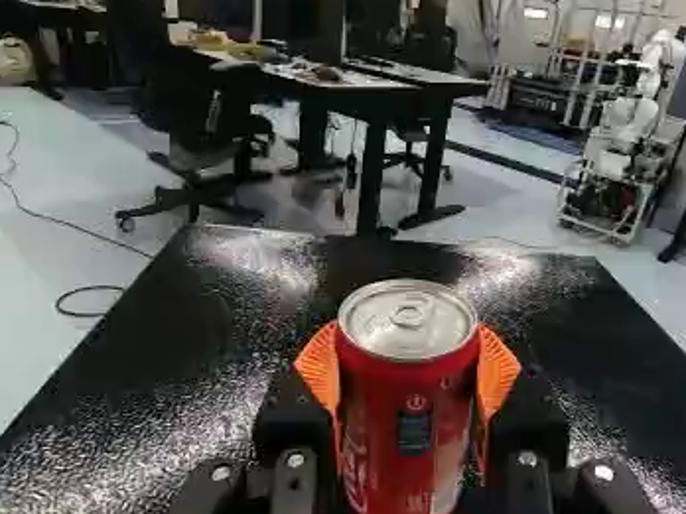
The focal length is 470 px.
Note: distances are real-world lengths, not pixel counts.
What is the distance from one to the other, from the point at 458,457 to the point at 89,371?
261mm

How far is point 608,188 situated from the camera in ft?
8.765

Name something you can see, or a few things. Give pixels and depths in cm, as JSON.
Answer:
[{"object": "red can", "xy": [411, 422], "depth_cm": 17.3}]

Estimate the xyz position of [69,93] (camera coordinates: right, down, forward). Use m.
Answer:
(-2.502, -1.513, 4.790)

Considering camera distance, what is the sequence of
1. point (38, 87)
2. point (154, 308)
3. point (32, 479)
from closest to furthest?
1. point (32, 479)
2. point (154, 308)
3. point (38, 87)

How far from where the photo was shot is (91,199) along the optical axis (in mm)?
2568

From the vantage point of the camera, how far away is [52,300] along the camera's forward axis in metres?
1.753

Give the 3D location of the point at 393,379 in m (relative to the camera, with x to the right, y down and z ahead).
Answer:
(0.018, 0.044, 0.167)

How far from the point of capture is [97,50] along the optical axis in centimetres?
506.3

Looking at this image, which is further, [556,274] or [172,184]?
[172,184]

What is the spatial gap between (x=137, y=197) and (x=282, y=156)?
4.113 feet

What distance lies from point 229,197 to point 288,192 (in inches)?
19.70

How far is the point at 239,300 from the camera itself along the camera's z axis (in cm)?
42.6

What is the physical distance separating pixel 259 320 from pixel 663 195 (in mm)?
3356

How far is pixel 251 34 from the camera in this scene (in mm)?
2677

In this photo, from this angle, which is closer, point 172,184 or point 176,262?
point 176,262

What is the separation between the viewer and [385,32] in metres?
2.221

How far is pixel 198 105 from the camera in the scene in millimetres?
1954
